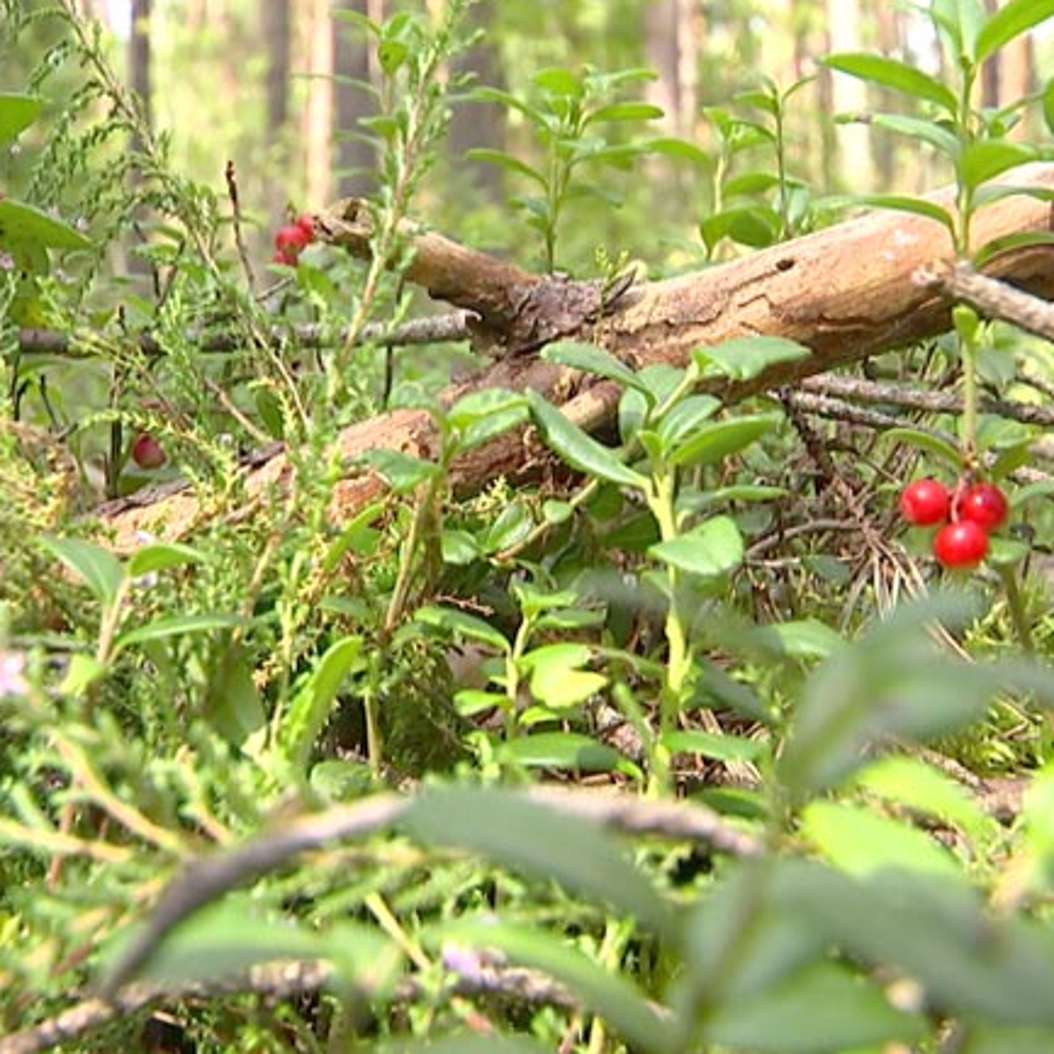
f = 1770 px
- range to the green leaf at 539,845: 152 millimeters
- camera range to the spot at pixel 558,400: 334 millimeters
- the spot at pixel 653,320 depth from viewpoint: 336 millimeters
- the spot at pixel 303,531 depth estimate: 270 millimeters
- Euclidean distance the green leaf at 539,845 to the spot at pixel 653,320: 195 millimeters
- the spot at pixel 558,400 → the spot at pixel 303,531 length: 79 millimeters
